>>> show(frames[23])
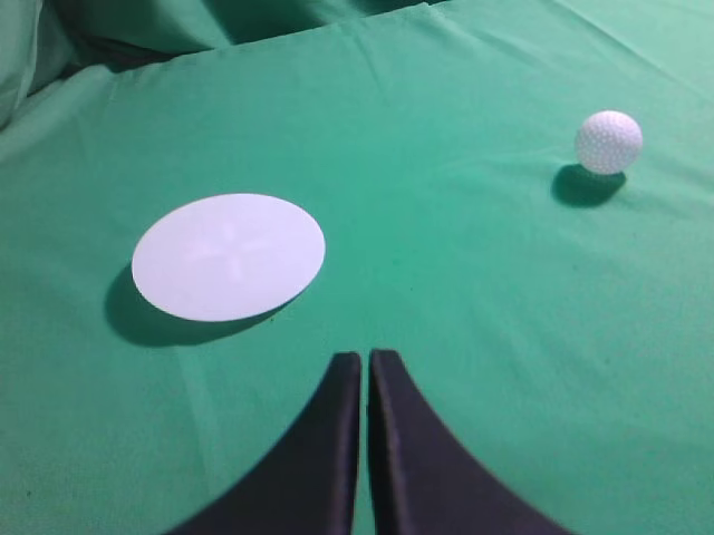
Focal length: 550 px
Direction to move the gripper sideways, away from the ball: left.
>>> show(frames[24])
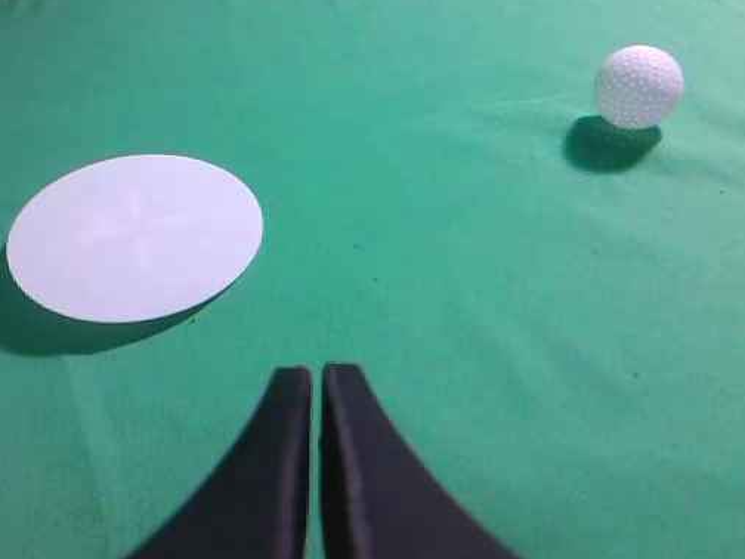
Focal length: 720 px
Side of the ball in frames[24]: right.
